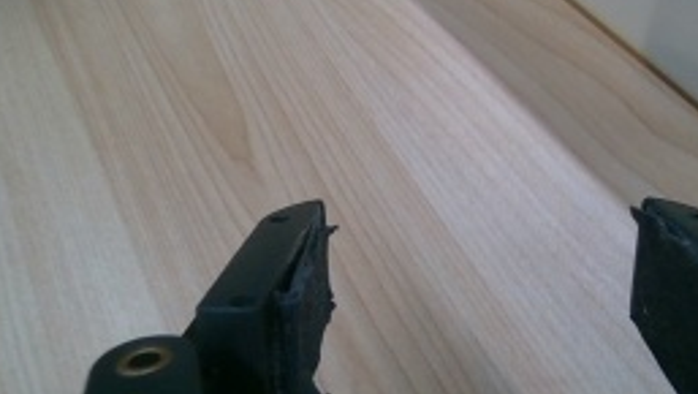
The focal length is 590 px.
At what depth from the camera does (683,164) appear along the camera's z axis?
158mm

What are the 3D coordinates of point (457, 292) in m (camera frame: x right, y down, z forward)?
(0.028, 0.024, 0.150)

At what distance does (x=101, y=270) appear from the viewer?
172mm

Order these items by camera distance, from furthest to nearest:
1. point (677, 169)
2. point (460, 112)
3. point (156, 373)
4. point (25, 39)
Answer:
point (25, 39) > point (460, 112) > point (677, 169) > point (156, 373)

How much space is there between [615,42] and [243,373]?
0.169m

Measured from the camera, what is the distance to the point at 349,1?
215 millimetres

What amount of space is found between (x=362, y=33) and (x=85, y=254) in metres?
0.110

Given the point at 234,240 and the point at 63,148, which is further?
the point at 63,148

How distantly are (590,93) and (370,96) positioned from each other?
6.9cm

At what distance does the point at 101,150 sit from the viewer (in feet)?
0.641

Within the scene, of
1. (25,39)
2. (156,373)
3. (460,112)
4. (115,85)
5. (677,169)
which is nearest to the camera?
(156,373)

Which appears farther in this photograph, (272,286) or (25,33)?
(25,33)

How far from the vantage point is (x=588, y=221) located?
0.154 meters

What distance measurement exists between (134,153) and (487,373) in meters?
0.125

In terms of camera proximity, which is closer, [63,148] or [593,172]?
[593,172]

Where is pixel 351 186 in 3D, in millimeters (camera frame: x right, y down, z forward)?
(2, -3, 172)

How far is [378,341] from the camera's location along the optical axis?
147mm

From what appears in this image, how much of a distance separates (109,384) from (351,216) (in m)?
0.106

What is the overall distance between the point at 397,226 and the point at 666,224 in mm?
87

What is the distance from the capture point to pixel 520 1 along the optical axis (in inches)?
7.97

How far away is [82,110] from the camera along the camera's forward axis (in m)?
0.206

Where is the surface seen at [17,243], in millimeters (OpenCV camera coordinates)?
(-93, 13, 182)

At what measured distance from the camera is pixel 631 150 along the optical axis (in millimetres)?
163
